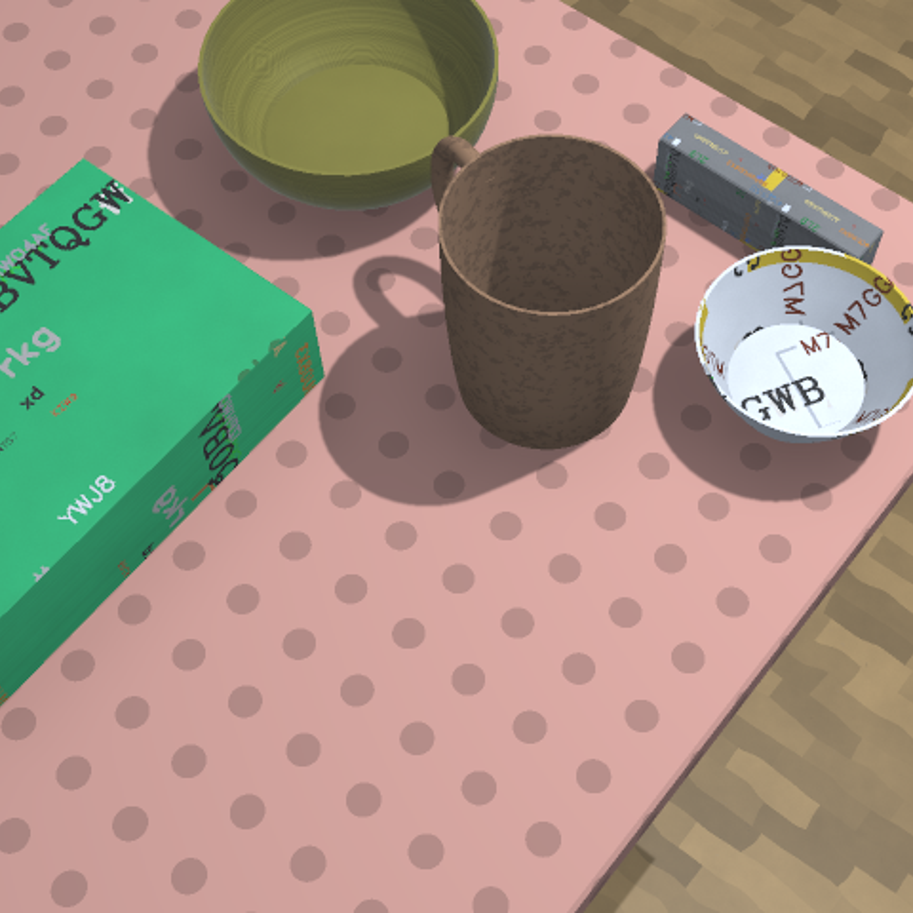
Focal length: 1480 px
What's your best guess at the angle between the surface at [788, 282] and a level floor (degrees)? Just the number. 64
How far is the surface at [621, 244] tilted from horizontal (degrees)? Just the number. 88
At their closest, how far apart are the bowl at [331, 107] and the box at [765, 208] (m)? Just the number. 0.08
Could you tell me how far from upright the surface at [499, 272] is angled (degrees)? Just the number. 4
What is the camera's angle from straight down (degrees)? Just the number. 30
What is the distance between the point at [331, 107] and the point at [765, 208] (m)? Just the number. 0.22
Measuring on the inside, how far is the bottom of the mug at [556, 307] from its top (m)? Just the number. 0.10
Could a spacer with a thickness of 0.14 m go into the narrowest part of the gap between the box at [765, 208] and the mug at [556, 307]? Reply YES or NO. NO.
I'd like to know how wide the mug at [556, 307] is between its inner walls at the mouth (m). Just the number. 0.08
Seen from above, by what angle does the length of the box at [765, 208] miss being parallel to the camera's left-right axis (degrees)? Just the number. 40
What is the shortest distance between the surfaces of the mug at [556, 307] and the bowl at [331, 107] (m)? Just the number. 0.01
